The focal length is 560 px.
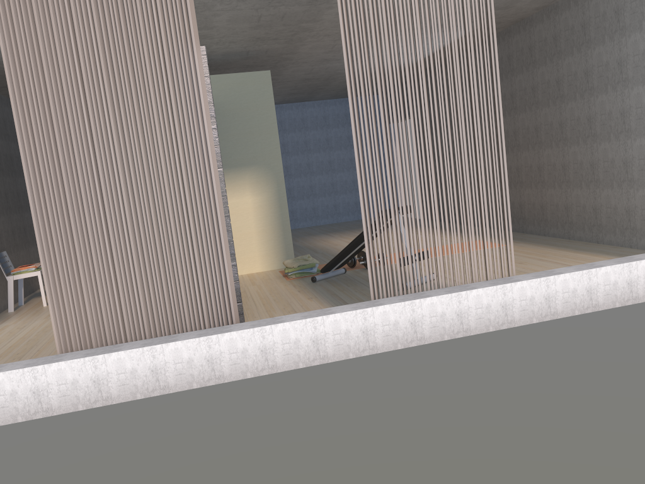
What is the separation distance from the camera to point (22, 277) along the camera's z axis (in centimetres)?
656

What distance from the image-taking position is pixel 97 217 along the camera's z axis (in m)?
3.42

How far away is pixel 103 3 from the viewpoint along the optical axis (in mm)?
3317

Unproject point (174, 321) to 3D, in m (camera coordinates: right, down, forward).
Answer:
(-0.95, 0.51, 3.57)

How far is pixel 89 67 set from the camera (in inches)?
131

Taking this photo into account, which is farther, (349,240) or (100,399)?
(349,240)

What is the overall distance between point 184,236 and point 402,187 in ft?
4.87

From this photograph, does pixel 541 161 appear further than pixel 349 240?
No

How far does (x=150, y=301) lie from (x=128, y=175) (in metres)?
0.80

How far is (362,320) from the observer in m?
3.62

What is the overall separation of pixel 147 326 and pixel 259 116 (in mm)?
4100

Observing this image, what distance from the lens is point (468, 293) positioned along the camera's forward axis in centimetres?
377

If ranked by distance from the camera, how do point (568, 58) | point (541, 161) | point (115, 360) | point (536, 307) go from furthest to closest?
point (541, 161) → point (568, 58) → point (536, 307) → point (115, 360)

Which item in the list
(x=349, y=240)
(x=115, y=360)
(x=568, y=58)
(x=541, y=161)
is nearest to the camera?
(x=115, y=360)

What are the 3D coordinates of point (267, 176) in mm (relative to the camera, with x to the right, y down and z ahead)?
(-704, -833, 7136)

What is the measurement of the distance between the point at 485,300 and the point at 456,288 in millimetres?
209

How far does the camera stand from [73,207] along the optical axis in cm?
340

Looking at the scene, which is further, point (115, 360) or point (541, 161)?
point (541, 161)

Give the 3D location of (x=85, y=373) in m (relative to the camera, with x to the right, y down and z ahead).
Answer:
(-1.40, 0.77, 3.29)

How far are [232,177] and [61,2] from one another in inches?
151

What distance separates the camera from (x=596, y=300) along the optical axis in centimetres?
398

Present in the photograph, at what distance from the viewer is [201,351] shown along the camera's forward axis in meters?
3.42

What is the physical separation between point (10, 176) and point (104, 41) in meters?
5.18
